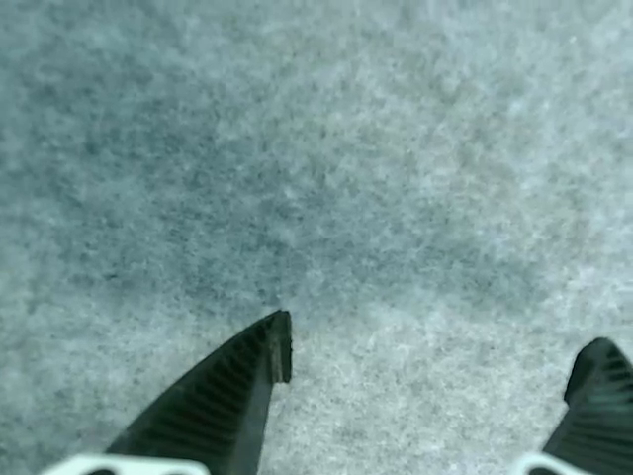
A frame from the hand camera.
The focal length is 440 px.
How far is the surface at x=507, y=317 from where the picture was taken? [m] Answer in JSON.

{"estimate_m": 0.127}

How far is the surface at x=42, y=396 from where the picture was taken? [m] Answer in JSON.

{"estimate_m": 0.126}

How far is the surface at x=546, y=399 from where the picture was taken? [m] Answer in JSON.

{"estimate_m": 0.133}

